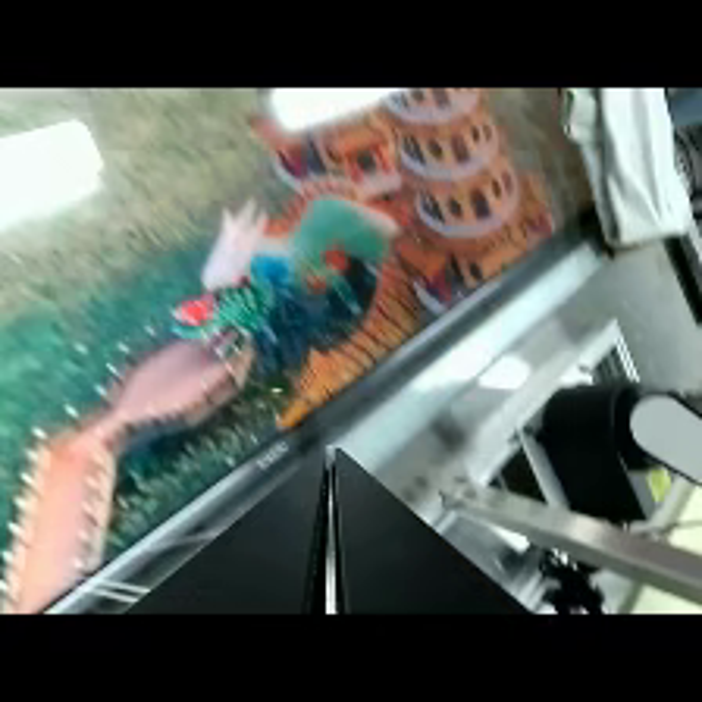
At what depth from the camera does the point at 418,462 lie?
0.632 metres

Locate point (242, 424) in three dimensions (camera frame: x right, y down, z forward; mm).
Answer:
(-58, 43, 519)

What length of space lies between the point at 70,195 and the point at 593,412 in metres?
0.482

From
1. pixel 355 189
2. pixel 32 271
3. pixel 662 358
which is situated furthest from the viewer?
pixel 662 358

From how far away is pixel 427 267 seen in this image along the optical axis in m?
0.670

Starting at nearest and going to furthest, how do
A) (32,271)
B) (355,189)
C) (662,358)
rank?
(32,271)
(355,189)
(662,358)

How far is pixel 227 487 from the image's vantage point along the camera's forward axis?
1.665 feet

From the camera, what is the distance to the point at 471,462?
0.657 m

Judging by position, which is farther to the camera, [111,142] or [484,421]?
[484,421]

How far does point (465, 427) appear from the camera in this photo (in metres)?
0.679

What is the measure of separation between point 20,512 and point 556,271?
1.981 feet

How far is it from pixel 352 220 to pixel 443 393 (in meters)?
0.171

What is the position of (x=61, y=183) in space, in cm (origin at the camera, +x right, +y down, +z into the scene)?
(-16.0, -10.8, 45.2)

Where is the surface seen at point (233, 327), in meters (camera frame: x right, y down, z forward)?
(-0.065, -0.025, 0.521)

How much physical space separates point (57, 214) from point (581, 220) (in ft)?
2.018

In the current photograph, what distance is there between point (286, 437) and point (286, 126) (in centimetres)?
23.7

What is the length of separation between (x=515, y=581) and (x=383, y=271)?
1.009ft

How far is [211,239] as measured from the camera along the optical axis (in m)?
0.519

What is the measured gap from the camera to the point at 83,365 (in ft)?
1.467

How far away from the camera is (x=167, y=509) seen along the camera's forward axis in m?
0.477

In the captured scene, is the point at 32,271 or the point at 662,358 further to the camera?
the point at 662,358

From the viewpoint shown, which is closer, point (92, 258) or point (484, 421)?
point (92, 258)

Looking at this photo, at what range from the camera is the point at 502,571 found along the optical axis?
26.61 inches
